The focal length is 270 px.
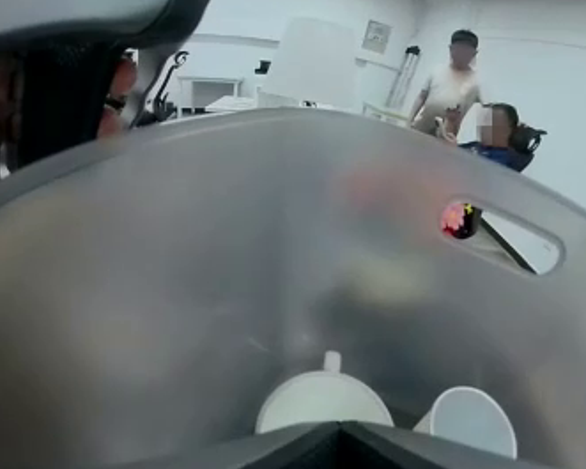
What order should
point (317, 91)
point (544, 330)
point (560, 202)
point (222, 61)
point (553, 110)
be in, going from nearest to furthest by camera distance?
point (560, 202)
point (544, 330)
point (317, 91)
point (553, 110)
point (222, 61)

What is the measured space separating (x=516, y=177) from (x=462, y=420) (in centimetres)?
17.8

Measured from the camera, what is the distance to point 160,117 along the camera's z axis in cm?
288.3

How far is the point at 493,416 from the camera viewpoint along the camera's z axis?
0.424ft

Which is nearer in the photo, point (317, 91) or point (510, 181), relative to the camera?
point (510, 181)

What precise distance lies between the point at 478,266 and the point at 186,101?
581.1 centimetres

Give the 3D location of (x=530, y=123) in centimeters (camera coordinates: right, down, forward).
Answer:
(222.0, -123.3, 197.6)

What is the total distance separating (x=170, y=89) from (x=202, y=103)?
0.630 meters

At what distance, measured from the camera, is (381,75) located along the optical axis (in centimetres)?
466.1

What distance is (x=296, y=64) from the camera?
53.0 cm

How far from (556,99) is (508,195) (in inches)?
117.74

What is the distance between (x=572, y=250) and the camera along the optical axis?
0.346ft

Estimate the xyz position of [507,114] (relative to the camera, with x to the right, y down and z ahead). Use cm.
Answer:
(113.4, -73.6, 117.6)

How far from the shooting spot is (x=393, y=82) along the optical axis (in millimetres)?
4707

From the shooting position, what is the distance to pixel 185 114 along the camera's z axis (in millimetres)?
4998

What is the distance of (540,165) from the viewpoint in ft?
6.049

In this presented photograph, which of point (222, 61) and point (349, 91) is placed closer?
point (349, 91)
